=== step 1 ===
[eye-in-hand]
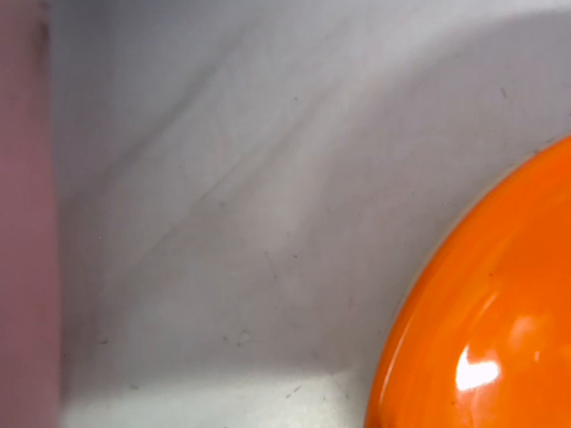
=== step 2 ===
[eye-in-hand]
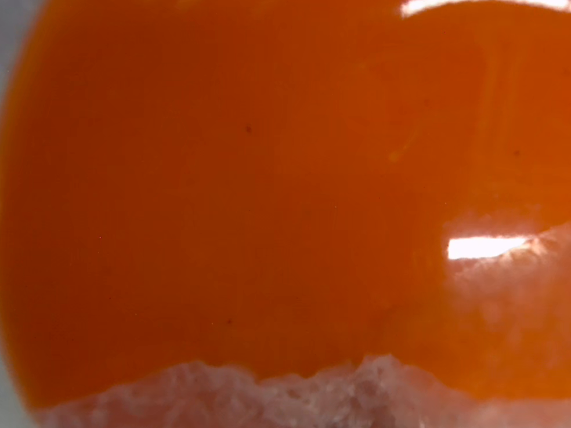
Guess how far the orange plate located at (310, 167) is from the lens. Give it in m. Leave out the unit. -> 0.083
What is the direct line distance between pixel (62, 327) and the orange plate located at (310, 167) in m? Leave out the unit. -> 0.064
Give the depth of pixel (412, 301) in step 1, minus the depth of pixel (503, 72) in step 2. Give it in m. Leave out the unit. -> 0.026
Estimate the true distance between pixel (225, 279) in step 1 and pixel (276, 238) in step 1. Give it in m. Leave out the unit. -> 0.016
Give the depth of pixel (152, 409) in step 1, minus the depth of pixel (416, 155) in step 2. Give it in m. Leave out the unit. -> 0.031
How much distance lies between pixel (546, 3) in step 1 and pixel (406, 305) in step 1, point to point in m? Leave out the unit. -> 0.085
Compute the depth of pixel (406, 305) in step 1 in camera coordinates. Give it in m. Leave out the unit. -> 0.094
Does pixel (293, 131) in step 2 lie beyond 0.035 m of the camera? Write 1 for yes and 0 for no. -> 1
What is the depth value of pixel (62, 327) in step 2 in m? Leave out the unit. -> 0.099
